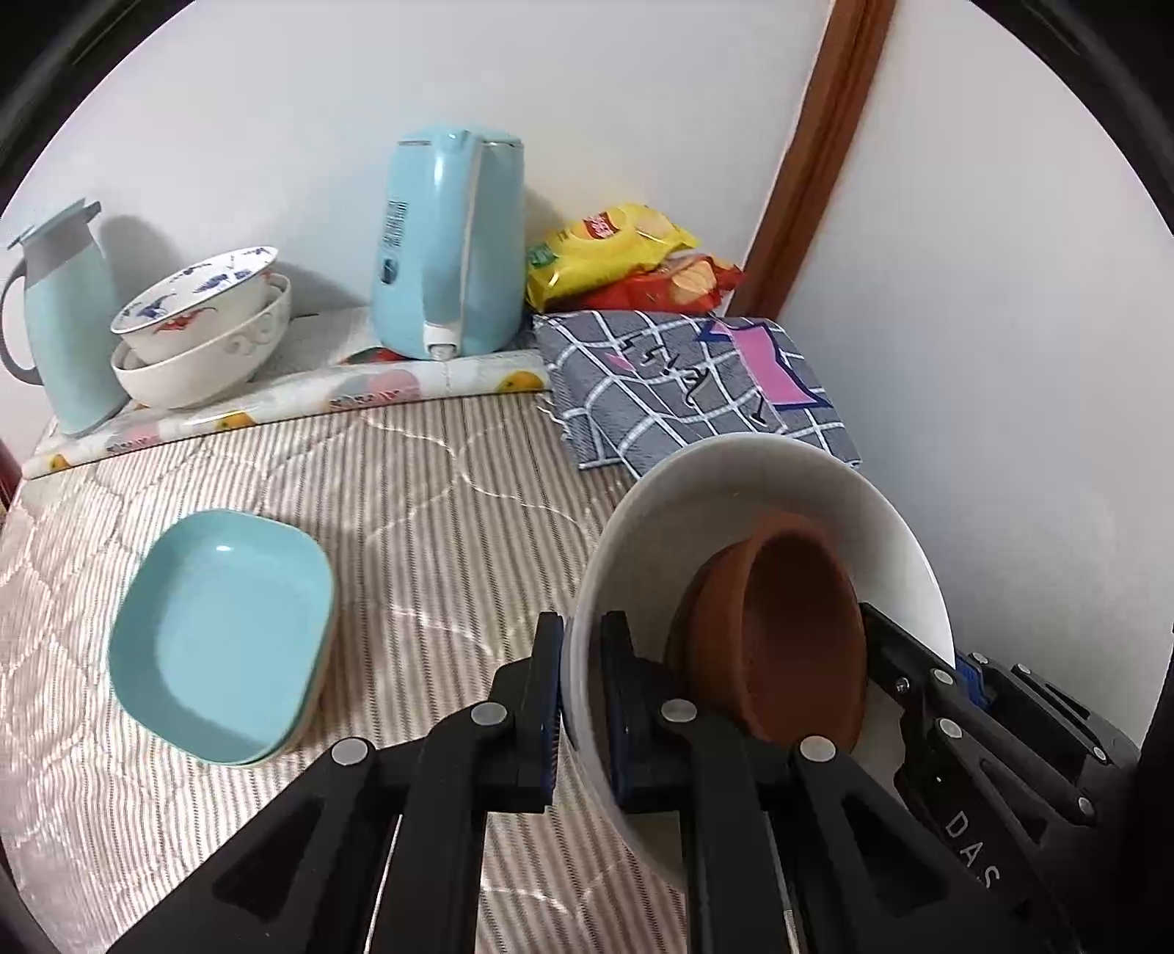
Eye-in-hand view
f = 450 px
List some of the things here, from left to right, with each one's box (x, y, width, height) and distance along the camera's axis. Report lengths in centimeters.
1. light blue electric kettle: [371, 126, 154, 234]; 26.9 cm
2. yellow chip bag: [526, 203, 172, 108]; 39.0 cm
3. gray checkered cloth: [535, 310, 324, 167]; 30.5 cm
4. red snack bag: [561, 253, 182, 61]; 36.6 cm
5. brown bowl: [675, 511, 192, 240]; 12.4 cm

